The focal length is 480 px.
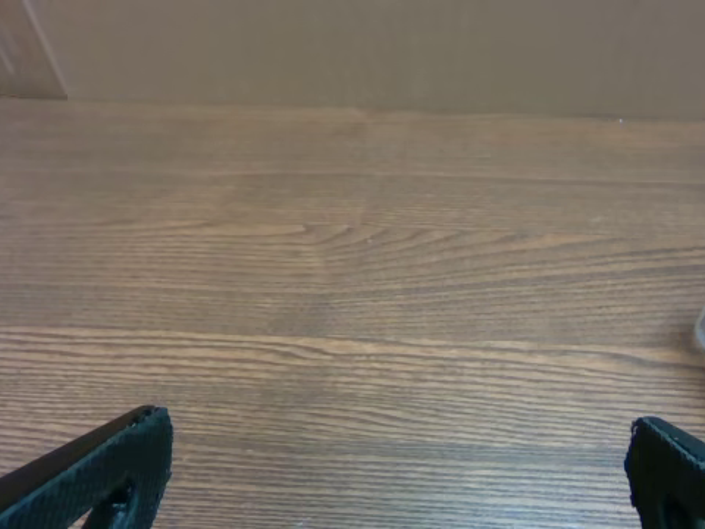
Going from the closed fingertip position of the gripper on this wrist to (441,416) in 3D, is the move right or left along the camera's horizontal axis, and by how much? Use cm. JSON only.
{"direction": "right", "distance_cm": 4.2}

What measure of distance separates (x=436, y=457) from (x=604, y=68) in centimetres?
49.1

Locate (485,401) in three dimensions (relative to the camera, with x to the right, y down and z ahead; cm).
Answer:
(7.7, 7.9, 26.8)

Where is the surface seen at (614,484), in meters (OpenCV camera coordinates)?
(0.132, 0.111, 0.226)

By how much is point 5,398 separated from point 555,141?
1.713ft

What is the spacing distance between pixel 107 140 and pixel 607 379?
53.4 centimetres

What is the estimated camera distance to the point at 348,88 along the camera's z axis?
572mm

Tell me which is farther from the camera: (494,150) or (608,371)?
(494,150)

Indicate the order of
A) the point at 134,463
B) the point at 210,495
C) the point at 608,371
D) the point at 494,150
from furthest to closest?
the point at 494,150 > the point at 608,371 > the point at 210,495 > the point at 134,463

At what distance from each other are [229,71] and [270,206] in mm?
240

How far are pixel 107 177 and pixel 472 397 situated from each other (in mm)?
400

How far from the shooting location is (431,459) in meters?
0.244

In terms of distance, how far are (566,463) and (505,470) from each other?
32 mm

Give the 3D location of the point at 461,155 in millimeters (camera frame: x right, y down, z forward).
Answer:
(115, -115, 492)

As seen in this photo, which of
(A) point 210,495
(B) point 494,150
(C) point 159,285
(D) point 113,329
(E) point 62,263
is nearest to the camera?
(A) point 210,495

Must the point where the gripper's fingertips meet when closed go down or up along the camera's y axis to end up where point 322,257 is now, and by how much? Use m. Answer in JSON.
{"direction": "up", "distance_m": 0.039}

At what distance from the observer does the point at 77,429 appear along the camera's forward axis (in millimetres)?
270

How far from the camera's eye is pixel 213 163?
49.2 centimetres

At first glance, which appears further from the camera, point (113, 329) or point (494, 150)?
point (494, 150)

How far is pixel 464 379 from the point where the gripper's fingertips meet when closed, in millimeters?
198

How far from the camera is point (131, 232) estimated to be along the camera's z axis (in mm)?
407

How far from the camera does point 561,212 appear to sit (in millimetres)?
407

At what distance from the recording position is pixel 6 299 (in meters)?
0.353

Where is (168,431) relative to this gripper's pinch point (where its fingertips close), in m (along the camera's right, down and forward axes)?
(-0.046, 0.000, 0.006)

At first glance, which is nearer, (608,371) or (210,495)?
(210,495)

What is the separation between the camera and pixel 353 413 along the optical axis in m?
0.267

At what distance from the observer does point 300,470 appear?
0.244 m
